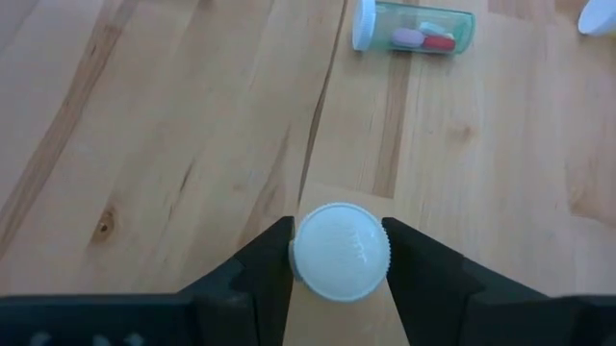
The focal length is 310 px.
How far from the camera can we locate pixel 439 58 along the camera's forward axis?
18.0 cm

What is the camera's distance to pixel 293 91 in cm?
16.8

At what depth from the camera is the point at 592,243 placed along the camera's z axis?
0.148 m

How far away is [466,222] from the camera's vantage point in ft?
0.486

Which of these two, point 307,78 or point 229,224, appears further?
point 307,78

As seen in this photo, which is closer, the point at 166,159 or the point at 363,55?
the point at 166,159

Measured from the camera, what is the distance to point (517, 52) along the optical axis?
0.184 metres

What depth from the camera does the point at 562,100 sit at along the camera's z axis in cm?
17.4

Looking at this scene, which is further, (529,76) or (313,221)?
(529,76)

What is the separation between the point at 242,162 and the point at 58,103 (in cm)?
10.1

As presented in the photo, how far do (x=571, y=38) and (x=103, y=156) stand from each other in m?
0.274

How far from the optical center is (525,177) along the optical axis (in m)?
0.158

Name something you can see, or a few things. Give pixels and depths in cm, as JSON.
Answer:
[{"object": "small white-capped bottle", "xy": [341, 252], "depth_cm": 8.0}, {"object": "teal bottle", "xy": [414, 27], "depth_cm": 17.1}]

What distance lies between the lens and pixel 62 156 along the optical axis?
149 mm

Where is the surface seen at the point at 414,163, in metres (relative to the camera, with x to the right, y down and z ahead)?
(0.052, -0.006, 0.157)

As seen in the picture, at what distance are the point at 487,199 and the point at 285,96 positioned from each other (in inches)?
4.52

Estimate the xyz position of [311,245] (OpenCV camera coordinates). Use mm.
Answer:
(0, 18, 80)

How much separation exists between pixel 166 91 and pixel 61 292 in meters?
0.103
